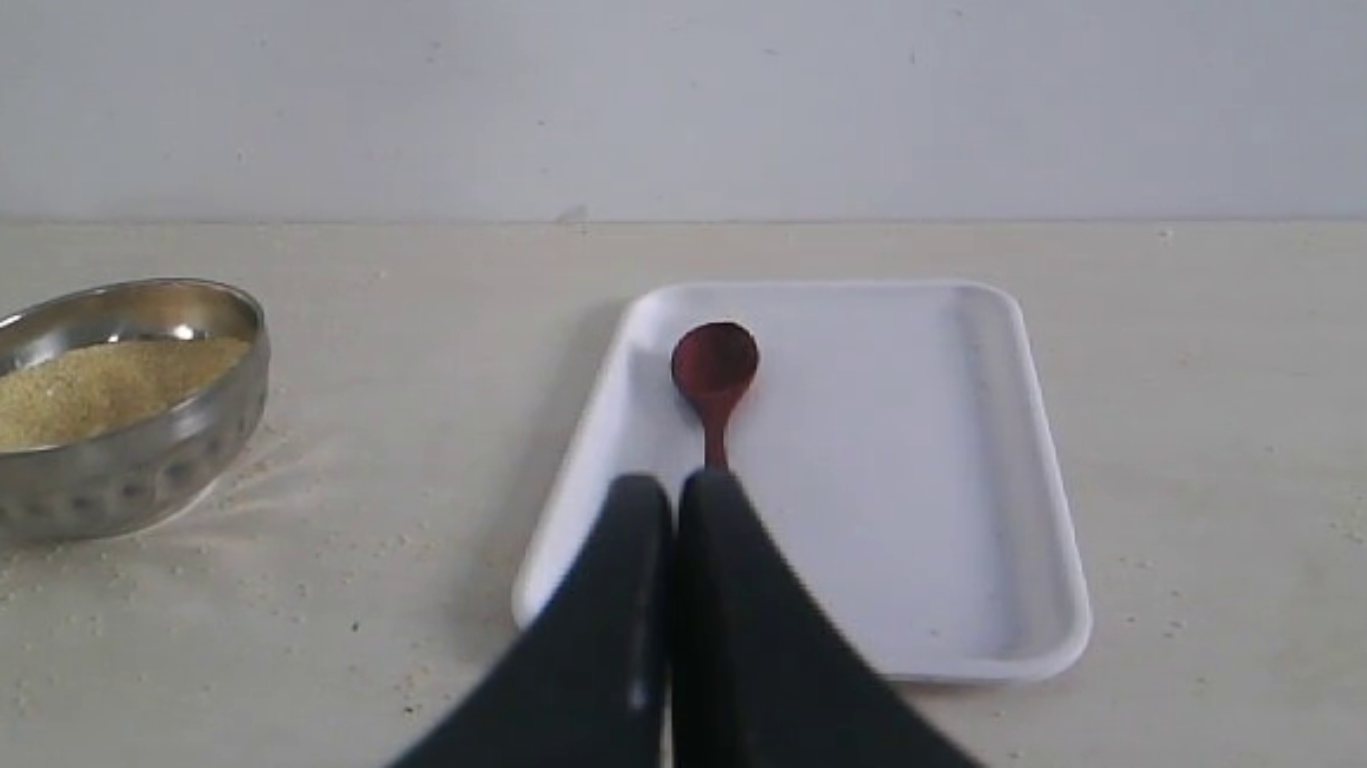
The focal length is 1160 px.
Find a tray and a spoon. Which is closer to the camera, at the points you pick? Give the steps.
Tray: at (892, 458), depth ≈ 48.3 cm
Spoon: at (715, 363), depth ≈ 53.7 cm
Depths: 48.3 < 53.7
Closer to the camera: tray
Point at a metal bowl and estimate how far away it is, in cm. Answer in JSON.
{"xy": [107, 484], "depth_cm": 44.2}
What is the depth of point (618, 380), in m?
0.544
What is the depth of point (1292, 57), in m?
0.600
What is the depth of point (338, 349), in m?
0.606
